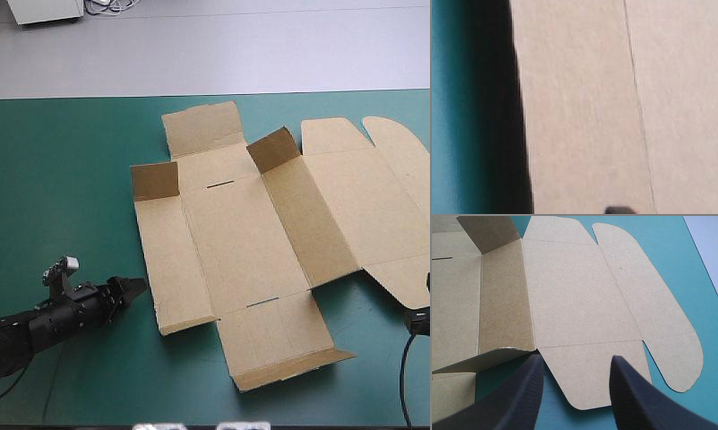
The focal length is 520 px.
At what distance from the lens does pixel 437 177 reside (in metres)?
0.139

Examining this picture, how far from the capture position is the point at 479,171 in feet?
0.499

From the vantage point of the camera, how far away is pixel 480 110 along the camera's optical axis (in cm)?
15.6

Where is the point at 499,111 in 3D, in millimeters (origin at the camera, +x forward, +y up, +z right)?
(163, -1, -24)

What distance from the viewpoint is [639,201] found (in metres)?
0.220

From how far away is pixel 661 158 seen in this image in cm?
24.2

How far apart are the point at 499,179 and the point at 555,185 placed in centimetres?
2.4

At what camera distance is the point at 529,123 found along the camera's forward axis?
0.168 metres

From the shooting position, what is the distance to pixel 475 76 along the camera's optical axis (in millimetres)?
156

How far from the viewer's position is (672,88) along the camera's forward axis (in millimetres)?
260

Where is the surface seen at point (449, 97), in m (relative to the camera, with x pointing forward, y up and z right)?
(0.146, 0.003, -0.036)

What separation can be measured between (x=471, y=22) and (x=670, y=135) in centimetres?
12.7

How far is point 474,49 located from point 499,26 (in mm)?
15

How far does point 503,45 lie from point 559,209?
0.190 feet

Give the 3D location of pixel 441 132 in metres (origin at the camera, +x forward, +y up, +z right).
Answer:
(0.142, -0.007, -0.037)

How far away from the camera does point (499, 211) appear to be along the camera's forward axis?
0.157m

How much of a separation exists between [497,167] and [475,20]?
0.046 meters
